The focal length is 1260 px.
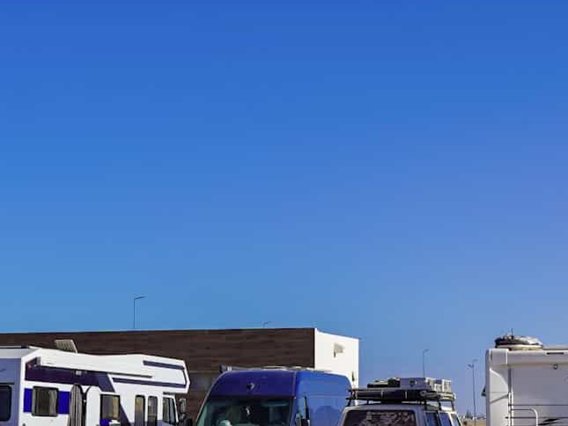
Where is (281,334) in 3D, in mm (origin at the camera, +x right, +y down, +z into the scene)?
(-78, 3400, 35303)

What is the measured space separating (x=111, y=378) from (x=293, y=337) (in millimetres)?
11278

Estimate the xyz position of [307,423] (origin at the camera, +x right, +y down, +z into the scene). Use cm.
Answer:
(43, 388, 2311)

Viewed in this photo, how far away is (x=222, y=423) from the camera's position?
22451 mm

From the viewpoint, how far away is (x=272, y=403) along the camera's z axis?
22.6m

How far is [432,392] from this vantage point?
914 inches

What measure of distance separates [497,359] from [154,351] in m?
18.1

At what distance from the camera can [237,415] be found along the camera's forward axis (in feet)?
73.8

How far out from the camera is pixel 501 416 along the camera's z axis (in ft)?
65.8

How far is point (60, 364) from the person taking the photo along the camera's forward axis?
22605 mm

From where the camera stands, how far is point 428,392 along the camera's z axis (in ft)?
75.4

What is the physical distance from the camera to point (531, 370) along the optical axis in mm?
20199

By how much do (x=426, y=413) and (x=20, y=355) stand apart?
7223 mm

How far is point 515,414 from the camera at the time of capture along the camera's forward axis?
65.8 feet

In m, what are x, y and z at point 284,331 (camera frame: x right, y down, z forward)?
(0.02, 3.32, 35.22)
